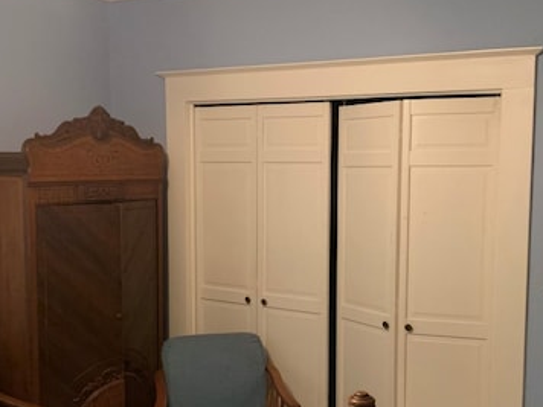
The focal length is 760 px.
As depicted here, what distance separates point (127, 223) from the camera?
12.5 feet

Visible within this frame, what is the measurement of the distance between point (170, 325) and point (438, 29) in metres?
2.17

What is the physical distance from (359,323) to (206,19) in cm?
177

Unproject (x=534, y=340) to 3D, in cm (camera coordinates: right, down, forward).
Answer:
(113, 59, 321)

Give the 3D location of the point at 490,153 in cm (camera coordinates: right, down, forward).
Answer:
(97, -22, 334)

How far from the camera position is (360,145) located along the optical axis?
3.69m

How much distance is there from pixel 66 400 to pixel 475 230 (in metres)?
2.02

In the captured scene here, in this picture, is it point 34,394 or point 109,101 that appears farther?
point 109,101

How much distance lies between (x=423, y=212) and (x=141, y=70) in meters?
1.81

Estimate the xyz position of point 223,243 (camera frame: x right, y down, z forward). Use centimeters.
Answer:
(-26, 22, 412)

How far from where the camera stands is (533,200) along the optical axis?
3194 mm

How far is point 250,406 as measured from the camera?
3696 mm

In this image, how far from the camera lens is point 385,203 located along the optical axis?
3574 millimetres

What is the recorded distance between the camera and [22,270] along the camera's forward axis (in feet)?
10.9

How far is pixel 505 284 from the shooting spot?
3.26m

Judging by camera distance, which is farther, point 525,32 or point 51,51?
point 51,51

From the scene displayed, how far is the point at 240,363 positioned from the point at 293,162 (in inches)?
41.6

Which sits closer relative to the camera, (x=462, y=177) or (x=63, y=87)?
(x=462, y=177)

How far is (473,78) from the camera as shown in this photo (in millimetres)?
3309

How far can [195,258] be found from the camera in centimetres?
421

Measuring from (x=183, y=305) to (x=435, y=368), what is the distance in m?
1.48
